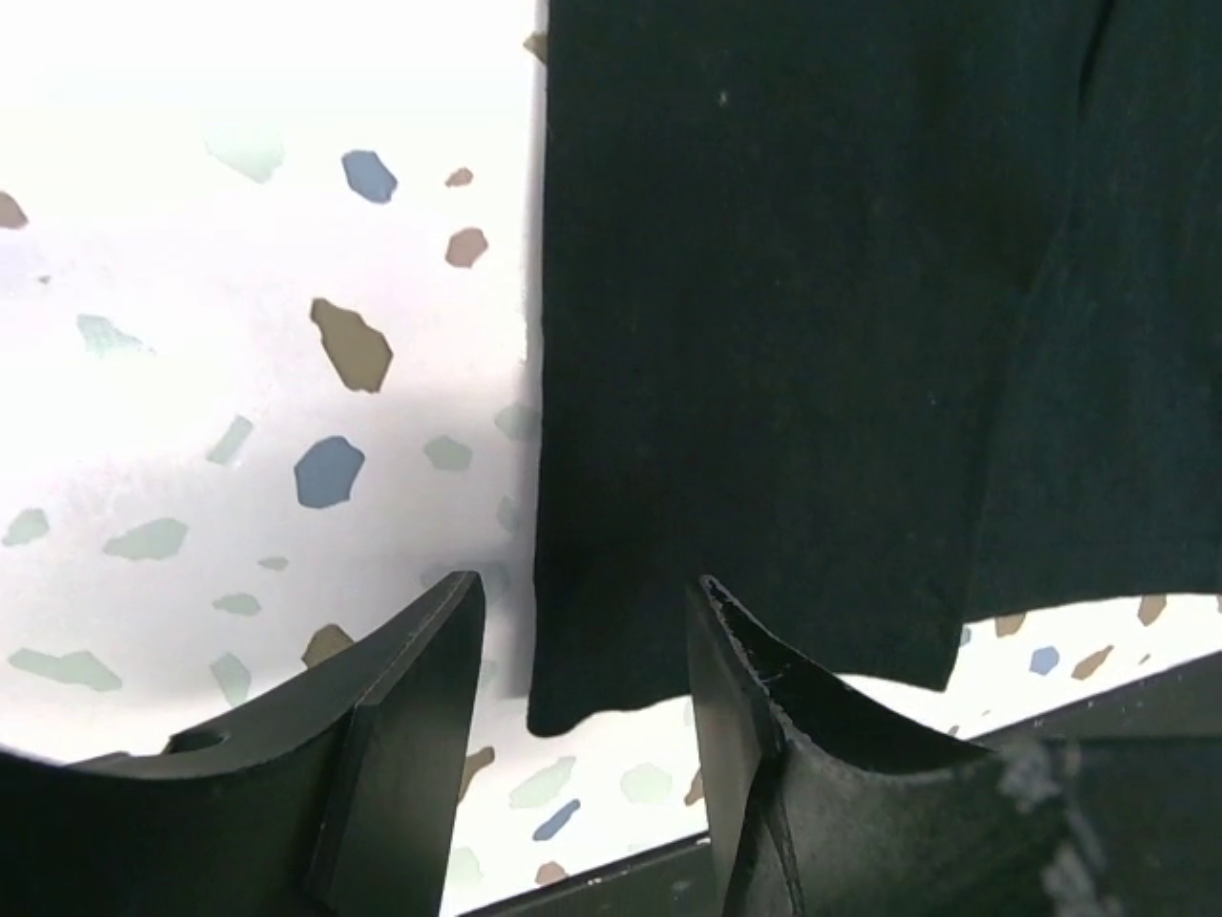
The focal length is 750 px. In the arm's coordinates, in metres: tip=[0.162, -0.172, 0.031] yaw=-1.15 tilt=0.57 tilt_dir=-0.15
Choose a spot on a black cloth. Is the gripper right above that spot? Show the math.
Black cloth: at (884, 253)
Going straight down, the gripper lands at: (555, 542)
Gap right in the image: about 0.078 m
Gap up in the image: about 0.060 m
Image right, in the arm's axes = (cos(yaw), sin(yaw)) = (cos(-1.15), sin(-1.15)) = (0.408, -0.913)
Image up, in the arm's axes = (-sin(yaw), cos(yaw)) = (0.913, 0.408)
Move = gap right * image right + gap up * image up = 0.078 * (0.408, -0.913) + 0.060 * (0.913, 0.408) = (0.087, -0.047) m
Target = tip + move = (0.162, -0.172) + (0.087, -0.047) = (0.249, -0.219) m
Distance to move = sqrt(0.087^2 + (-0.047)^2) = 0.099 m
Lined up (within 0.02 m)? 0.099 >= 0.02, so no
